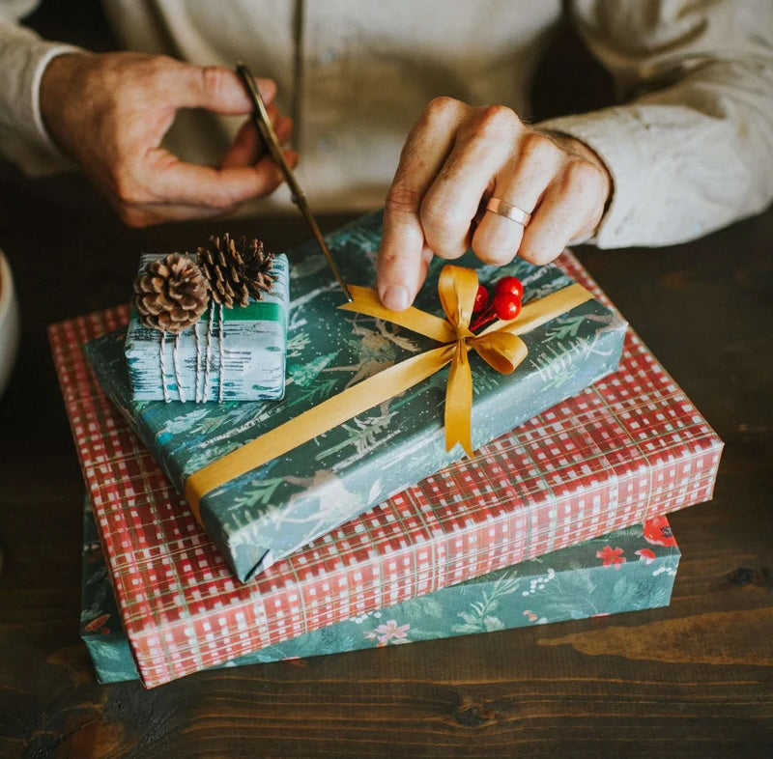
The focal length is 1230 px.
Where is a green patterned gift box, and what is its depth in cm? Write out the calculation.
Pixel: (438, 612)
Opposite edges: (80, 632), (674, 574)
Apparent size = sqrt((674 - 80)**2 + (632 - 574)**2) = 597 px
Physical size ~ 23.2 cm
Depth = focal length * physical size / apparent size = 1230 * 23.2 / 597 = 47.8 cm
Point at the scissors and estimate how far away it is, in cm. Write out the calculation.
Pixel: (284, 168)
Opposite edges: (238, 64), (350, 301)
Apparent size = sqrt((350 - 238)**2 + (301 - 64)**2) = 262 px
Physical size ~ 12.6 cm
Depth = focal length * physical size / apparent size = 1230 * 12.6 / 262 = 59.2 cm
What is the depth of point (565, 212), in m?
0.494
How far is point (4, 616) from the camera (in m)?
0.484
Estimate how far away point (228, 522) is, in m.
0.434
